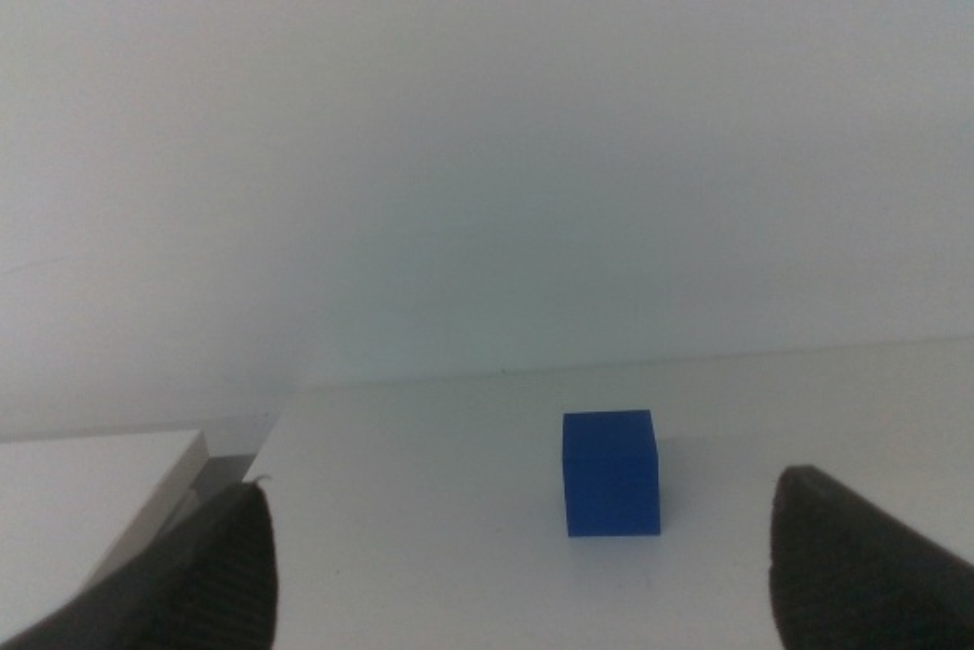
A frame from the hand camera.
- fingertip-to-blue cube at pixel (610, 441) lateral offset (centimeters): 5.9 right
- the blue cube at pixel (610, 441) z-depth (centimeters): 44.2
